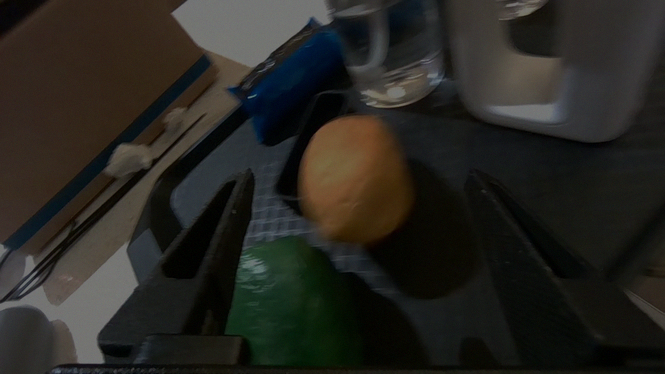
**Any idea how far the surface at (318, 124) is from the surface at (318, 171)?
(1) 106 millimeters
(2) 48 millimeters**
(1)

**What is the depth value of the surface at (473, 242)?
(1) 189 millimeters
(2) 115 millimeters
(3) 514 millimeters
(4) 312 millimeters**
(1)

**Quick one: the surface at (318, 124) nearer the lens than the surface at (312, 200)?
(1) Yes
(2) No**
(2)

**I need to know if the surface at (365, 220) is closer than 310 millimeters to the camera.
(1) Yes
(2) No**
(1)

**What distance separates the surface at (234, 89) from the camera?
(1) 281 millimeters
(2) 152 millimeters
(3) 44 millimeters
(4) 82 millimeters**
(1)

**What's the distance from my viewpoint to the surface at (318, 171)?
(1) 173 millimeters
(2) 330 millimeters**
(1)

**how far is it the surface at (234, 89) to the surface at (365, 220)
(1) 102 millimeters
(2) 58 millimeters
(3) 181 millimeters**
(3)

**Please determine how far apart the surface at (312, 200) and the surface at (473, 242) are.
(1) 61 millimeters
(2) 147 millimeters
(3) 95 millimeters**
(3)

